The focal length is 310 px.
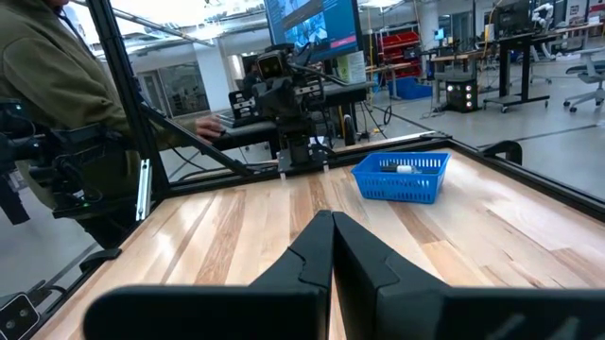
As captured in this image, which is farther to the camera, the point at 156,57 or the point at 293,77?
the point at 156,57

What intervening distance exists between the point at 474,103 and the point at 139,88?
4.937 metres

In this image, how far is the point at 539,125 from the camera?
345.8 centimetres

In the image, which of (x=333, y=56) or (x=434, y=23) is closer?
(x=333, y=56)

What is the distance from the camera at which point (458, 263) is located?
358 millimetres

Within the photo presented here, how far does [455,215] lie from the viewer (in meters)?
0.458

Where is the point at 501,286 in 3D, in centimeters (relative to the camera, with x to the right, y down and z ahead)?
(20.6, 12.1, 31.5)

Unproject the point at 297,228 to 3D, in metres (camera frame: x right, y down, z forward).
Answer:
(-0.011, 0.095, 0.510)

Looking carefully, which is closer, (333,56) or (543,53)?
(333,56)

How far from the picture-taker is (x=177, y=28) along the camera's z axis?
454.6 centimetres

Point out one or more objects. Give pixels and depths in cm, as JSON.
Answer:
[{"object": "person", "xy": [57, 85], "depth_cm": 69.3}, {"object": "bin", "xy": [402, 178], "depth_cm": 50.4}]

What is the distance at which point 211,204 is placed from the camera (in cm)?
67.0

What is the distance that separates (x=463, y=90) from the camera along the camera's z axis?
15.163 feet

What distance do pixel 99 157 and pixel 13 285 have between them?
7.459 ft

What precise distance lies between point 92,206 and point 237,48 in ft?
15.036

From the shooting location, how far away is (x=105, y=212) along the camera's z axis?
2.520 ft

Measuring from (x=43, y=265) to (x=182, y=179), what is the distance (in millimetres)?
2418

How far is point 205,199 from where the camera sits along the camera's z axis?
0.708m
